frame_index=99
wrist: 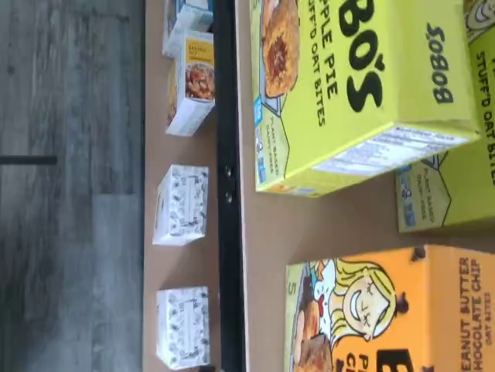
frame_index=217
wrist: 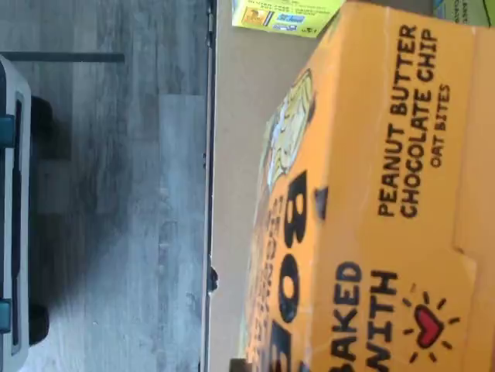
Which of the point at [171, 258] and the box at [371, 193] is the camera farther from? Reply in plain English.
Checking the point at [171, 258] against the box at [371, 193], the farther from the camera turns out to be the point at [171, 258].
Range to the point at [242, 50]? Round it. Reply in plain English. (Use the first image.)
The distance from the camera to the point at [242, 50] is 35 centimetres.
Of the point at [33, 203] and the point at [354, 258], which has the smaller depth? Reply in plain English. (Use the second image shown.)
From the camera's viewpoint, the closer of the point at [33, 203] and the point at [354, 258] is the point at [354, 258].
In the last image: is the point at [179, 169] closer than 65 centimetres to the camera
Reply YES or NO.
NO
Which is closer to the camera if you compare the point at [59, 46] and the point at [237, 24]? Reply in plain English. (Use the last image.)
Between the point at [59, 46] and the point at [237, 24], the lens is nearest to the point at [237, 24].
